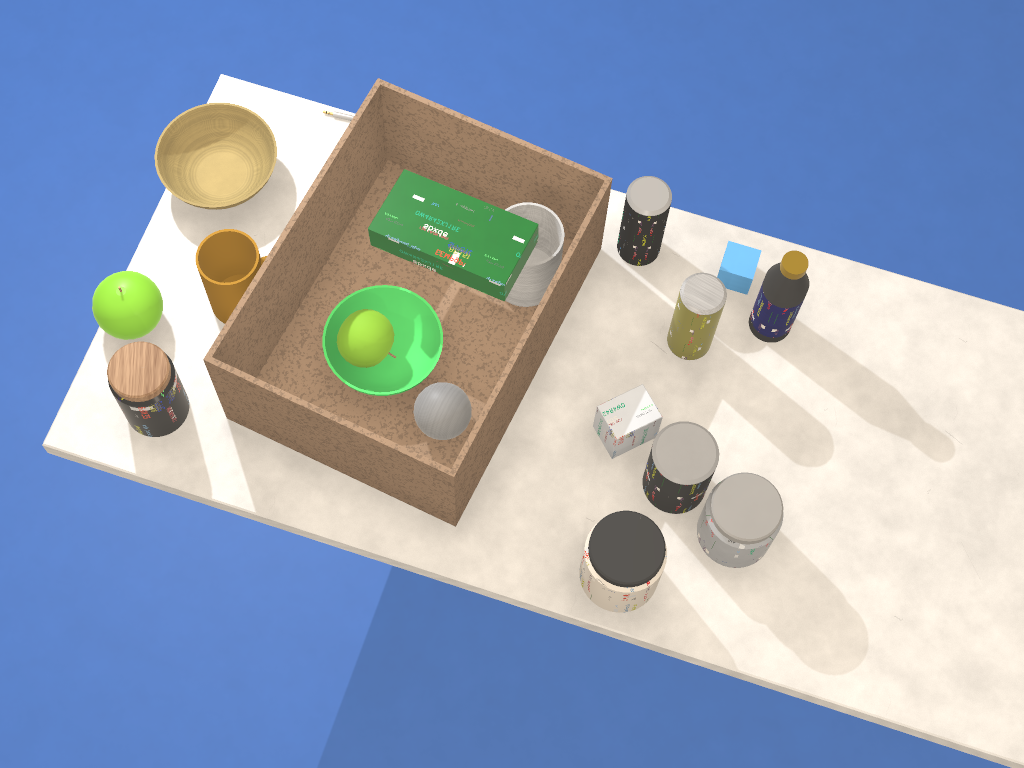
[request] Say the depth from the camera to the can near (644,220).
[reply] Approx. 177 centimetres
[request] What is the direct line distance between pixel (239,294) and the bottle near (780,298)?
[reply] Approx. 62 centimetres
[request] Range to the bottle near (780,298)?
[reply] Approx. 174 centimetres
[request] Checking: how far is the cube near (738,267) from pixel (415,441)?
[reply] Approx. 44 centimetres
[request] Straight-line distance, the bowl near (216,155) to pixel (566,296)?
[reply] Approx. 49 centimetres
